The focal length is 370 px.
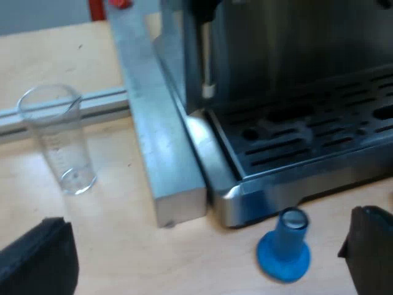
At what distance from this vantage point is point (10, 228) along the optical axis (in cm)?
39.3

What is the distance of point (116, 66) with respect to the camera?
0.588 metres

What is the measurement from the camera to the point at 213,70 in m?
0.394

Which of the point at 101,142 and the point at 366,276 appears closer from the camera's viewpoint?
the point at 366,276

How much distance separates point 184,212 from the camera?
0.379 metres

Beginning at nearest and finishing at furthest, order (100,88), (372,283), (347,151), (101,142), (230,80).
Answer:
(372,283) < (347,151) < (230,80) < (101,142) < (100,88)

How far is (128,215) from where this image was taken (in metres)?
0.400

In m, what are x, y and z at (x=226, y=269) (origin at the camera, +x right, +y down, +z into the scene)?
(0.024, 0.107, 0.356)

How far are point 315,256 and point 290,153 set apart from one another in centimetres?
10.3

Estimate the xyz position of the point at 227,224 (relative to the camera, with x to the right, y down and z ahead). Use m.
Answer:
(0.025, 0.067, 0.368)

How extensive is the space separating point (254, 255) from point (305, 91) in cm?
20.5

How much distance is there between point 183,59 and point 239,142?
104mm

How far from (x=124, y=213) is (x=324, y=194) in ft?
0.719

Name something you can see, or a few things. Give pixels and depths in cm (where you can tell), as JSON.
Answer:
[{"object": "aluminium rail", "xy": [159, 134], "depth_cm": 41.0}, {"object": "espresso machine", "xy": [295, 123], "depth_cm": 40.9}, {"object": "empty measuring glass", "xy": [58, 139]}, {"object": "blue tamper", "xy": [285, 245], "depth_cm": 32.1}]

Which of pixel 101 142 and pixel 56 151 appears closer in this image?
pixel 56 151

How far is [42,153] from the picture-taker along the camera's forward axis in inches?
14.72

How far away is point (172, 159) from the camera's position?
38.4 centimetres

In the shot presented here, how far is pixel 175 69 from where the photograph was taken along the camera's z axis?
0.446 meters
